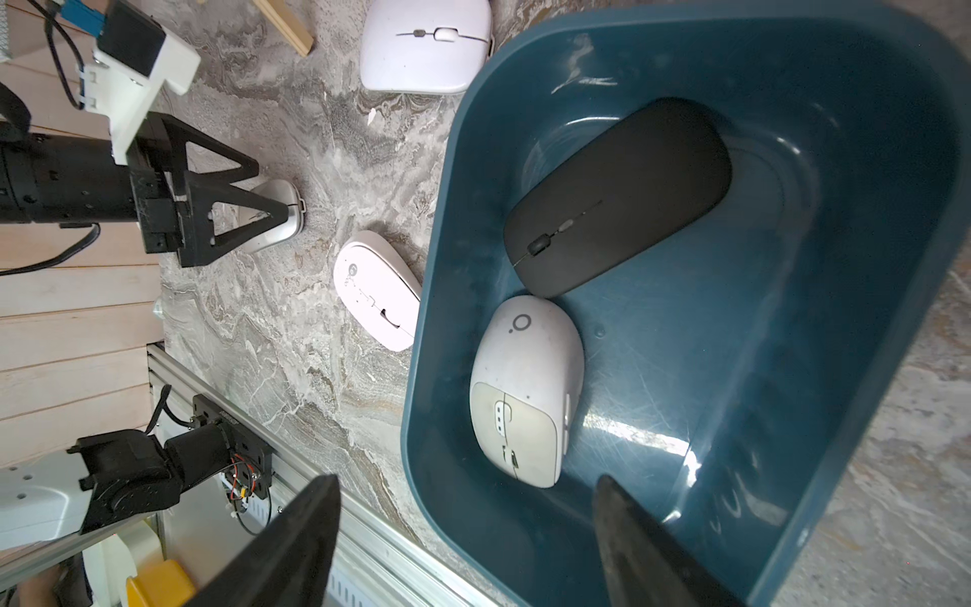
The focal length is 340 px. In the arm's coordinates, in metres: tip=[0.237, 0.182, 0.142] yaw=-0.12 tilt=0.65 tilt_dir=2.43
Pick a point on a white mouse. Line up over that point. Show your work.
White mouse: pixel (527, 370)
Where the gripper would land: (572, 378)
Offset right in the picture ~ -0.022 m
Offset up in the picture ~ 0.003 m
Picture right, in the arm's axes = (cos(yaw), sin(yaw)) = (cos(-0.12), sin(-0.12)) = (0.993, -0.120)
Picture up, in the arm's axes = (-sin(yaw), cos(yaw)) = (0.120, 0.993)
Move = offset right * picture right + offset up * picture up = -0.022 * (0.993, -0.120) + 0.003 * (0.120, 0.993) = (-0.021, 0.006) m
New position = tip + move = (0.237, 0.182) + (-0.021, 0.006) = (0.216, 0.188) m
Length of the move = sqrt((-0.021)**2 + 0.006**2) = 0.022 m
Lined up before moving (within 0.02 m)? 0.022 >= 0.02, so no
